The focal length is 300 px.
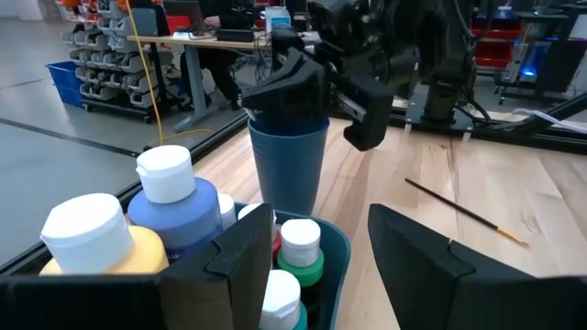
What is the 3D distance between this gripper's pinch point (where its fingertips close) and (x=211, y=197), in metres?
0.086

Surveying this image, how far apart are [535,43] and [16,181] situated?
4898 millimetres

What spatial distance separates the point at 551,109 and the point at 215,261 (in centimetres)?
65.1

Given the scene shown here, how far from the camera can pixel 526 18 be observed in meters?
3.018

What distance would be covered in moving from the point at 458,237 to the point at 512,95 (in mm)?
3920

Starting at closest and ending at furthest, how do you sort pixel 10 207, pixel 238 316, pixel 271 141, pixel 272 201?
pixel 238 316 < pixel 271 141 < pixel 272 201 < pixel 10 207

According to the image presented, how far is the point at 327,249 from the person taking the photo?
0.238 m

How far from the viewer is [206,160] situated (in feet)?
1.607

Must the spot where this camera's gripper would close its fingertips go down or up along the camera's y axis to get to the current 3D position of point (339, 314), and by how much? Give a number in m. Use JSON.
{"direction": "down", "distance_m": 0.109}

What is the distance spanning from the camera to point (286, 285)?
0.162 m

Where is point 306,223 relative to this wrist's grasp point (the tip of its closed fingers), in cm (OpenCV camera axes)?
(-0.3, 1.9, 9.6)

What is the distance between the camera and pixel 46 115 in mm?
2932

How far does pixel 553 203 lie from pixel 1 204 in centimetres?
247.6

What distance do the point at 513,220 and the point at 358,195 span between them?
19.0cm

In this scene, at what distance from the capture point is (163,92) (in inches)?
112.91

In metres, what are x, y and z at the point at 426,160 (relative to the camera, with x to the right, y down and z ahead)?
(0.216, -0.011, 0.492)

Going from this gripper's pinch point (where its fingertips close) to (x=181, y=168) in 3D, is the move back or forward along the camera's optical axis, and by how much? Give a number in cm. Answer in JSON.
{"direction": "forward", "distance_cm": 4.4}

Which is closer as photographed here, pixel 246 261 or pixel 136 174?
pixel 246 261

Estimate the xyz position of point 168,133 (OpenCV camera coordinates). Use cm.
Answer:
(-112.3, -30.1, 260.4)

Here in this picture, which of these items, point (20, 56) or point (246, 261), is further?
point (20, 56)

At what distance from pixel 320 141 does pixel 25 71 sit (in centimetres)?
502.0

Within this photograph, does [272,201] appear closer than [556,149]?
Yes

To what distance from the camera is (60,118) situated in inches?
113.07

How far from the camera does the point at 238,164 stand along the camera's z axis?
47.9 centimetres

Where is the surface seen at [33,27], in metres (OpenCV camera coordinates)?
(-4.363, -2.338, 4.895)

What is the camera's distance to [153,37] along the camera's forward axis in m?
2.249

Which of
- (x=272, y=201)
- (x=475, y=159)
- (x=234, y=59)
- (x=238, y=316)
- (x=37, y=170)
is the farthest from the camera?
(x=234, y=59)
